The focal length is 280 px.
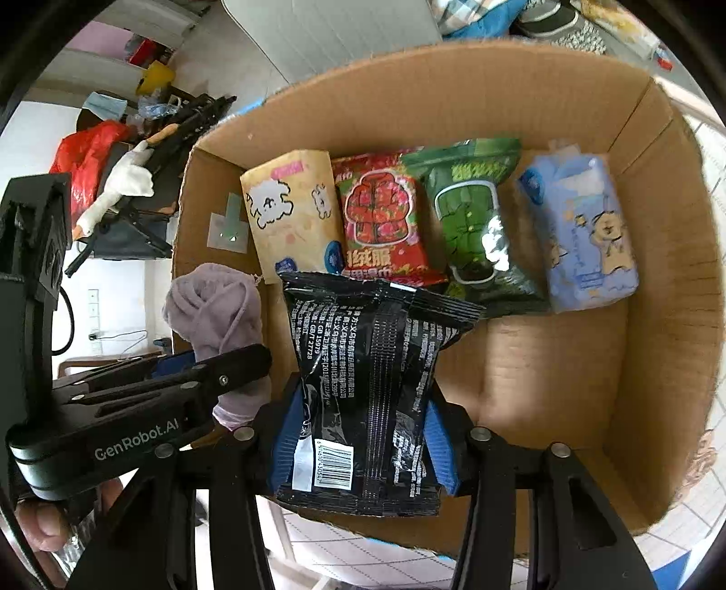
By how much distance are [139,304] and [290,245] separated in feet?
6.84

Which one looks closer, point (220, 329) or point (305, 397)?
point (305, 397)

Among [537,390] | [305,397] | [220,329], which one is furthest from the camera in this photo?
[537,390]

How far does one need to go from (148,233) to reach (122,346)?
943mm

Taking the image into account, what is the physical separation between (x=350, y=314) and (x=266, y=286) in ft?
0.51

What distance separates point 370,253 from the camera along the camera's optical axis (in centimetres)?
17.8

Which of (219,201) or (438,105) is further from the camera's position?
(219,201)

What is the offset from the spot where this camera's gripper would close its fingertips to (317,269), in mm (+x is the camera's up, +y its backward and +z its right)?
(62, -52, -29)

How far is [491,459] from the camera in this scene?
64 mm

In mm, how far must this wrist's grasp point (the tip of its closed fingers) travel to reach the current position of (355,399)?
23

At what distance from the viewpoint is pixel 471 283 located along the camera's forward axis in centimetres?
15.6

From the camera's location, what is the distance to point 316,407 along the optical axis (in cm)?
10.8

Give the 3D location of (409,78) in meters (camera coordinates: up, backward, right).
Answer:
(0.123, -0.110, 0.026)

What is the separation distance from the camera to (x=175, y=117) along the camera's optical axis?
3.436 feet

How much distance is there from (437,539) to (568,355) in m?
0.15

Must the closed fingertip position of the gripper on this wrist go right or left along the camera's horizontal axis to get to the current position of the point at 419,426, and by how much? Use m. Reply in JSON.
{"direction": "right", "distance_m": 0.023}

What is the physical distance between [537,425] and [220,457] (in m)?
0.21

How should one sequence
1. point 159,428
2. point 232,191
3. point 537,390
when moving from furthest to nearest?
point 232,191, point 537,390, point 159,428

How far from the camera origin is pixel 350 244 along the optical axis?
18.2 cm

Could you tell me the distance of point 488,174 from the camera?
0.13m

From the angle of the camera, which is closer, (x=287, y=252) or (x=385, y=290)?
(x=385, y=290)

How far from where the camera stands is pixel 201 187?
16.9 cm

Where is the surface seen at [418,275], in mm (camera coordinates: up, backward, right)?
(21, -168, 36)

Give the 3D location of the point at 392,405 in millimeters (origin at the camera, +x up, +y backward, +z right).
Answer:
(-38, -105, 13)

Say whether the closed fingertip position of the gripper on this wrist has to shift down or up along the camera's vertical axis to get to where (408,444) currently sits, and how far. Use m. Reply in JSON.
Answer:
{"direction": "down", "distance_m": 0.020}

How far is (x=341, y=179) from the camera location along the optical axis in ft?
0.59

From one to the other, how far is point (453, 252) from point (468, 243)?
1.1 centimetres
